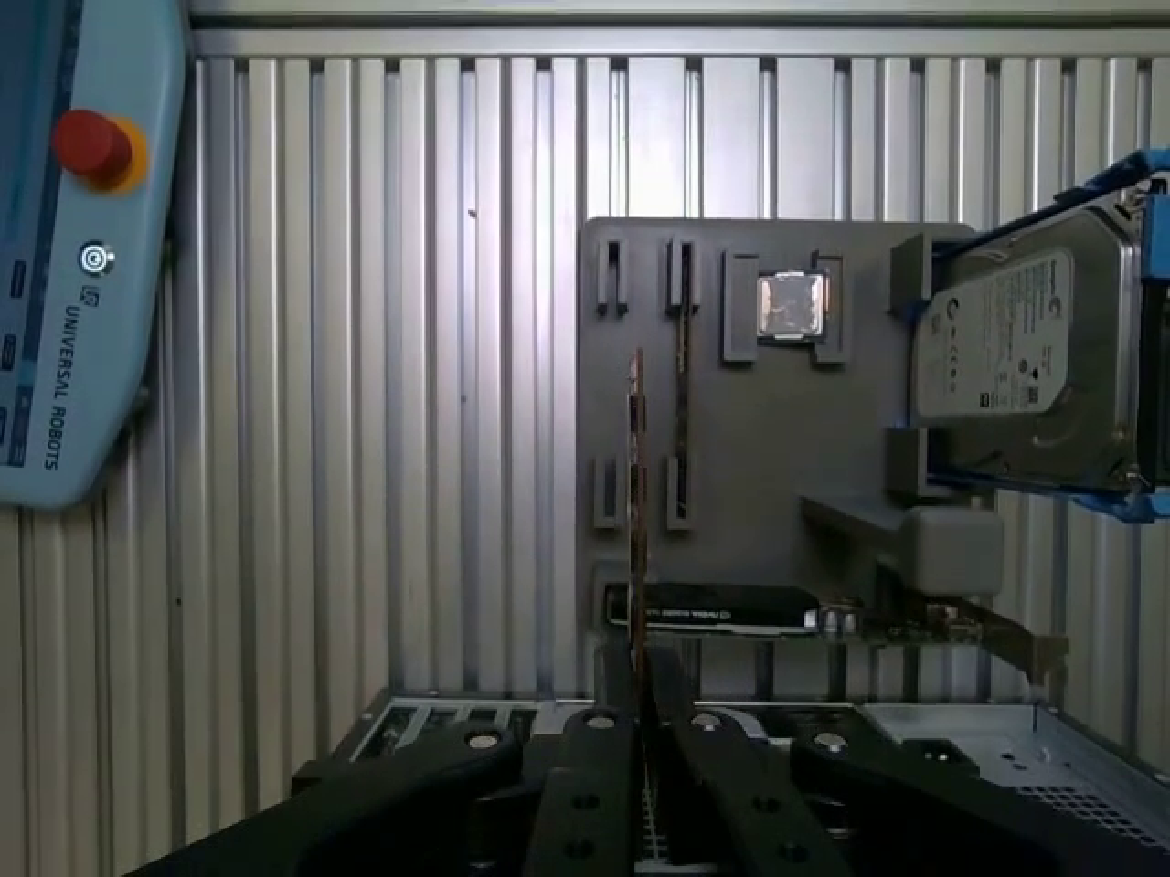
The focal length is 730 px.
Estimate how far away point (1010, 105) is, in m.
0.38
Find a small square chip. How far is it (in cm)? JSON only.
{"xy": [790, 306], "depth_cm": 36.3}
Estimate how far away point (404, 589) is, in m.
0.38
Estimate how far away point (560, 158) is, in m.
0.38
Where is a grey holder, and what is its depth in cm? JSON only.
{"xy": [733, 455], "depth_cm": 37.4}
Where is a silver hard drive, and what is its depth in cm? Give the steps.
Pixel: (1026, 355)
Edges: (1032, 484), (1042, 222)
Size in the image = √((1042 − 1032)² + (484 − 222)²) = 262 px
Physical size ≈ 9.8 cm
Distance = focal length × physical size ÷ size in the image = 730 × 9.8 ÷ 262 = 27.3 cm
